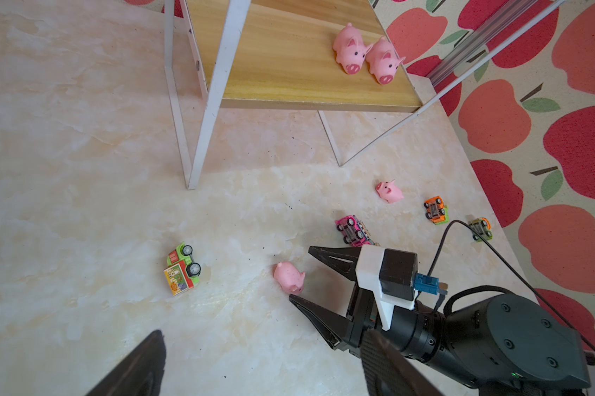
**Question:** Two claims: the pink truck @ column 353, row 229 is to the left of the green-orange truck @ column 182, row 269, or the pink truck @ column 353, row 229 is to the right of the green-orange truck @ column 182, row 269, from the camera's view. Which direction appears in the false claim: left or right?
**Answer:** left

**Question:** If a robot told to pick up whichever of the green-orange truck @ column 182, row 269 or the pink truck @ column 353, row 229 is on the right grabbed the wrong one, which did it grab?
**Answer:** the green-orange truck

